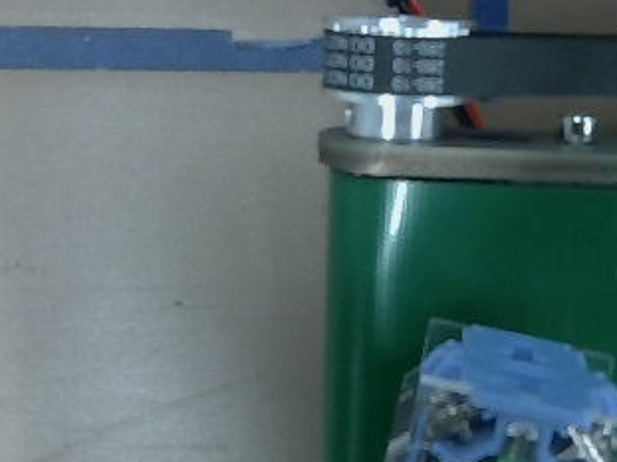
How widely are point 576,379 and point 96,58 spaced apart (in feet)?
0.469

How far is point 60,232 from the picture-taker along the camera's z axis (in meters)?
0.240

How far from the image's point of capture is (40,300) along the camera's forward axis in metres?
0.245

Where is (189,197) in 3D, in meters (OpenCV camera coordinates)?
(-0.030, -0.009, 0.236)

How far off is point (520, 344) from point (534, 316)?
0.051 feet

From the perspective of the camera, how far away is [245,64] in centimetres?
22.6

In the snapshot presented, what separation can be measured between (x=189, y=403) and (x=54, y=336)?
3.9 centimetres

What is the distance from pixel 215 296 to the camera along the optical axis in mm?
242

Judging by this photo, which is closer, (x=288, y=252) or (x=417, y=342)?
(x=417, y=342)

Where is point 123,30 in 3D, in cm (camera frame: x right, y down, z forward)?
(-4.4, -4.8, 22.6)

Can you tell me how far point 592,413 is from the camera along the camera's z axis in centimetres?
13.2

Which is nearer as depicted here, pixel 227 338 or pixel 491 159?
pixel 491 159

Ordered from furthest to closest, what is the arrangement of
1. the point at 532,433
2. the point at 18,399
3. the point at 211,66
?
1. the point at 18,399
2. the point at 211,66
3. the point at 532,433

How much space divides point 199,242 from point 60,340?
45mm

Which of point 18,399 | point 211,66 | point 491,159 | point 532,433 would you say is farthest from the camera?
point 18,399

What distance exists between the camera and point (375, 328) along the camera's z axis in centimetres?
16.7

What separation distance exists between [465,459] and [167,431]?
13.4cm

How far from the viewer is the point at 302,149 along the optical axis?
231mm

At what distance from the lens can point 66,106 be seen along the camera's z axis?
23.2cm

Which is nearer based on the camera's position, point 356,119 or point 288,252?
point 356,119

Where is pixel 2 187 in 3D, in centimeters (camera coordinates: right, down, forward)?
(-7.5, -1.1, 23.8)

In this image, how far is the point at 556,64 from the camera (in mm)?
158

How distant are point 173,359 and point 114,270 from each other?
0.028 meters
